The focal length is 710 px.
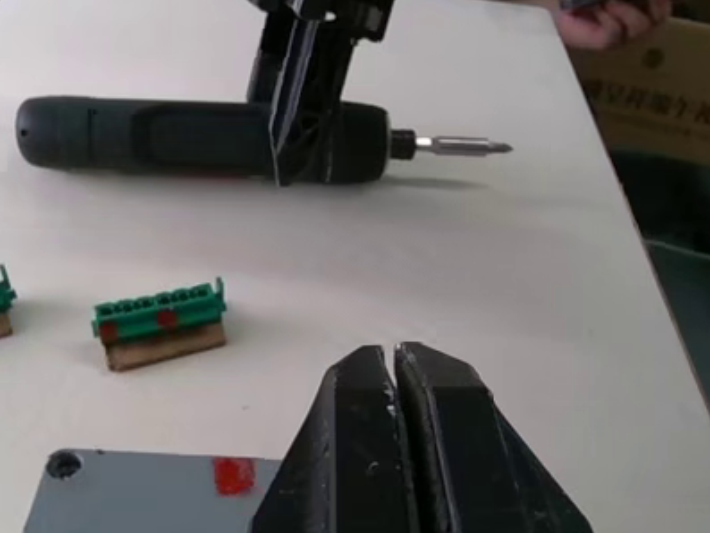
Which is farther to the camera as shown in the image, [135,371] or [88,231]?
[88,231]

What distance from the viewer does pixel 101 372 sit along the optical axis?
0.250 meters

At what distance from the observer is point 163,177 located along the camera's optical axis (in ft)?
1.119

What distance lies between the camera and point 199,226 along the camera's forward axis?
0.316m

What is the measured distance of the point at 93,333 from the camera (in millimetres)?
251

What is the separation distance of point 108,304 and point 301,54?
12.3 cm

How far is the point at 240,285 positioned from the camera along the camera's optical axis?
0.957 ft

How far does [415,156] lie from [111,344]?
19.8 cm

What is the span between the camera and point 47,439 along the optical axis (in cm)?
22.7

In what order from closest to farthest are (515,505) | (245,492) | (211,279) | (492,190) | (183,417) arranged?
(515,505) → (245,492) → (183,417) → (211,279) → (492,190)

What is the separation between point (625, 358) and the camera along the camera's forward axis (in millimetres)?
289

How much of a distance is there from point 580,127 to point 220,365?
0.912ft

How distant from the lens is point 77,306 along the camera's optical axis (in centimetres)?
27.3

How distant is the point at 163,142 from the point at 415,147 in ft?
0.402

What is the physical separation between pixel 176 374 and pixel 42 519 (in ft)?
0.352

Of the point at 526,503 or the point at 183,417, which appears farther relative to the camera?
the point at 183,417

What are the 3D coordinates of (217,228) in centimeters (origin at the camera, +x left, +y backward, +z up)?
(6.2, -31.7, 1.7)

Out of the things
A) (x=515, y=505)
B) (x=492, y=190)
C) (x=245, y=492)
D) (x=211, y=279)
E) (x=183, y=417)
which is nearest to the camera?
(x=515, y=505)

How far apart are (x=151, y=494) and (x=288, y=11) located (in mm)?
209

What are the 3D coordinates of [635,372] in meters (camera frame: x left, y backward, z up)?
(-0.112, -0.283, -0.043)

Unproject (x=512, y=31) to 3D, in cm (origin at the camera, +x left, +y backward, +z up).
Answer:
(-11.6, -53.5, 17.3)

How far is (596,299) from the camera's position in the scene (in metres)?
0.315

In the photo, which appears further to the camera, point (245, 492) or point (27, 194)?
point (27, 194)
